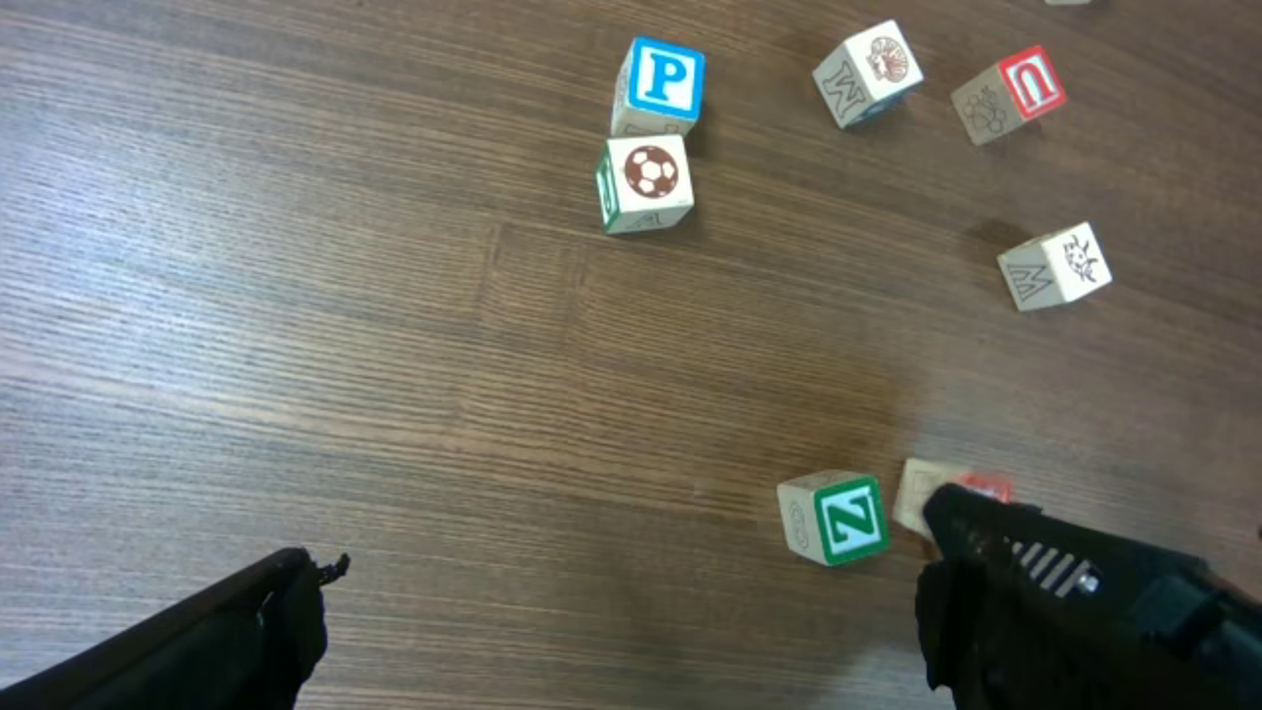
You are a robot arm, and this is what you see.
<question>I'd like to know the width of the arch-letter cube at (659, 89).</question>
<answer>3 centimetres</answer>
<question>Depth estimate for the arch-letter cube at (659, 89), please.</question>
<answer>25 centimetres</answer>
